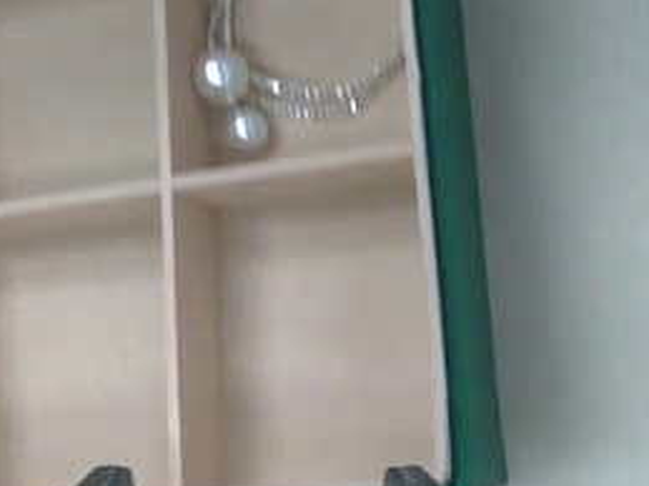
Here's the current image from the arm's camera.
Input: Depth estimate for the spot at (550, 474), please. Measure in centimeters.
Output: The depth is 27.9 centimeters.
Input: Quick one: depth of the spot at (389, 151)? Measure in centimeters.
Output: Depth: 26.7 centimeters.
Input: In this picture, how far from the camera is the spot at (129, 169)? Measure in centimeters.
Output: About 32.0 centimeters.
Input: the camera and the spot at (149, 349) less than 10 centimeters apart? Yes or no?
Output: No.
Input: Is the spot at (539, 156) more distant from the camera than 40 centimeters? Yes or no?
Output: No.
